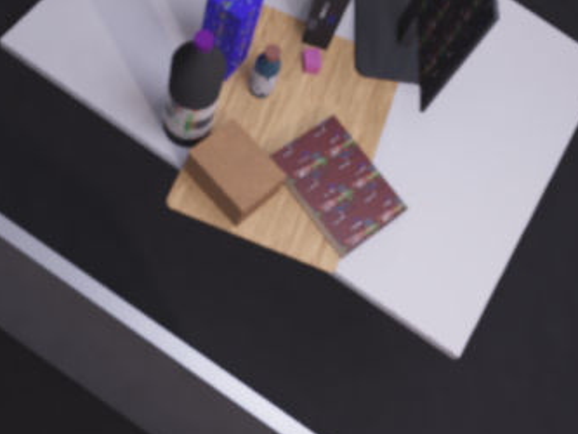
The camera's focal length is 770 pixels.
### Range to point [530, 394]? A rough figure will do.
229 cm.

### Report the depth value at the bottle near [264, 72]. A rough figure will do.
138 cm.

### please estimate depth for the book near [337, 186]
A rough figure will do.
141 cm.

### How far is point [236, 155] from where the picture was taken? A rough figure will do.
133 cm.

### Depth of point [361, 72] from the viewer? A rough figure will do.
152 cm.

### Q: distance between the book near [337, 186] and the bottle near [264, 72]? A rough figure will do.
25 cm.

### checking depth order, point [6, 78] or point [292, 179] nearer the camera?
Point [292, 179].

